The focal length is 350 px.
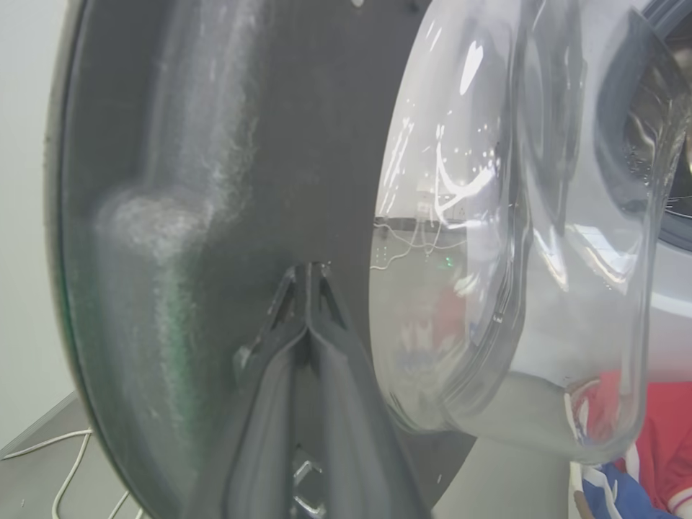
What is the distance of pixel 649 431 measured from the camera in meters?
0.44

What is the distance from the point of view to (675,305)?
465 millimetres

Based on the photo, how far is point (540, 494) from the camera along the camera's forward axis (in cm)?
52.1

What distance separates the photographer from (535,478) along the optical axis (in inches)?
21.33

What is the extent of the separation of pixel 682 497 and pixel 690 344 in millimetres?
185

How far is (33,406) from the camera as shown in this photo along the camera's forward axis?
2.441ft

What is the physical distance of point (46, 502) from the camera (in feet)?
2.17

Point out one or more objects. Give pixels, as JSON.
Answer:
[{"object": "white cable", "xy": [77, 462]}, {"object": "washing machine door", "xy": [211, 180]}]

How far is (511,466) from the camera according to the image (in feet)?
1.85

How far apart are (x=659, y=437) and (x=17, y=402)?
3.719ft

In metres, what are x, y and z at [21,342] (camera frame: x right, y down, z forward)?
(-0.668, 0.172, 0.671)

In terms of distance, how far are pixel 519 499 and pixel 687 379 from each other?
287 millimetres

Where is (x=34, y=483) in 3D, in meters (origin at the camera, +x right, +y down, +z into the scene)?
(-0.668, 0.483, 0.694)

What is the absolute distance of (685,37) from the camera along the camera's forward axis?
1.124 feet
